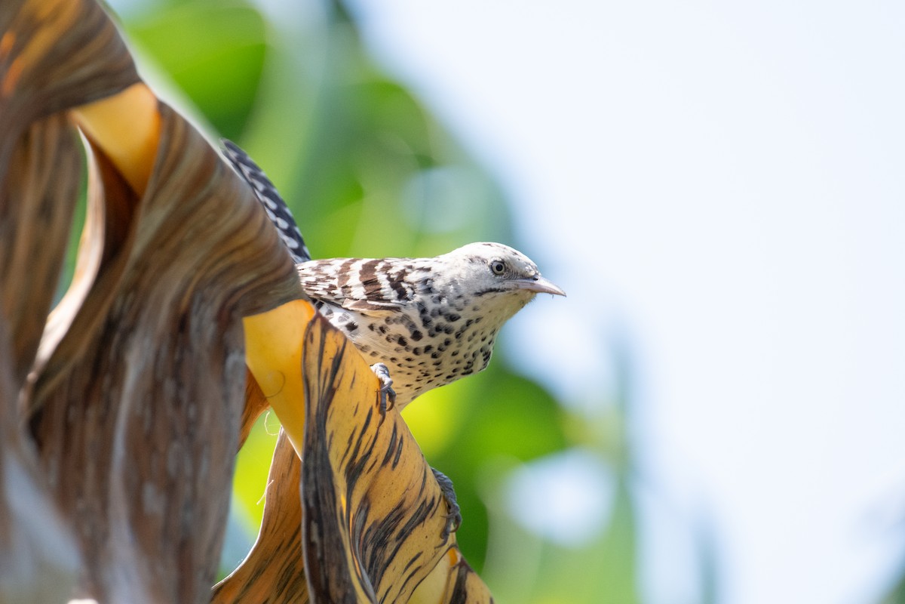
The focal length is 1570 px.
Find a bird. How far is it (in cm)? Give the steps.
Position in the image: (408, 304)
Edges: (221, 141), (489, 359)
Size in pixels = sqrt((489 - 221)^2 + (359 - 141)^2) = 345 px
Actual size ≈ 11.5 cm
Distance = focal length * actual size / size in pixels = 1570 * 11.5 / 345 = 52.3 cm
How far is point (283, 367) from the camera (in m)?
0.32
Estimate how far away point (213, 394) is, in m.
0.30
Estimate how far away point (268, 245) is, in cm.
30.1
